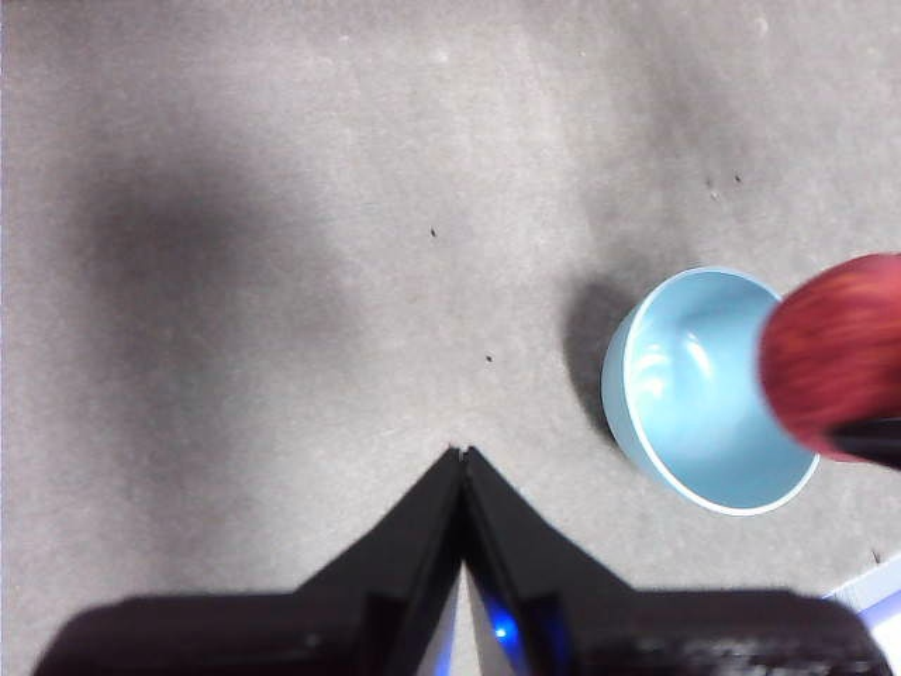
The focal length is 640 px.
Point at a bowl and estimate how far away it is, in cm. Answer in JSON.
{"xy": [690, 396], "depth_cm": 37.0}
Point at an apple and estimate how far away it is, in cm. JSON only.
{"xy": [834, 357], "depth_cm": 21.2}
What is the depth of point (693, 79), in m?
0.425
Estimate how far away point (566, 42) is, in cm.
39.6
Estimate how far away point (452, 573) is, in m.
0.107
